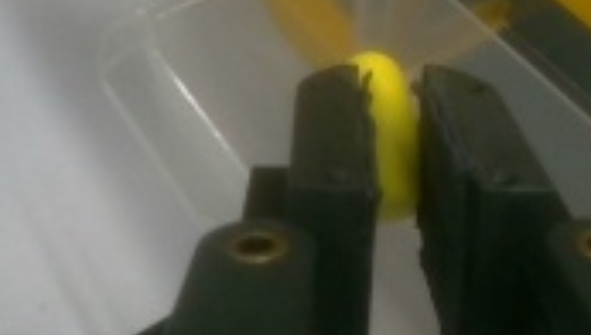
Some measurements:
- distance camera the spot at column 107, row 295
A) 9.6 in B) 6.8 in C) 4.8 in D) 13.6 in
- A) 9.6 in
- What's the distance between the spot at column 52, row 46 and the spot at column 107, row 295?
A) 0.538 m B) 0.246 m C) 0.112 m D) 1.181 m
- C) 0.112 m
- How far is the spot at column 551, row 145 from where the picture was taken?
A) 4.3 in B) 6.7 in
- B) 6.7 in
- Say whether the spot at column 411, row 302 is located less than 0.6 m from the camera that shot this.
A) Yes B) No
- A) Yes
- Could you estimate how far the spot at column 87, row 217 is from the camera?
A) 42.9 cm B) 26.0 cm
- B) 26.0 cm
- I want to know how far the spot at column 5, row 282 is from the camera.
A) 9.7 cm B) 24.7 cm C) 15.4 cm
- B) 24.7 cm
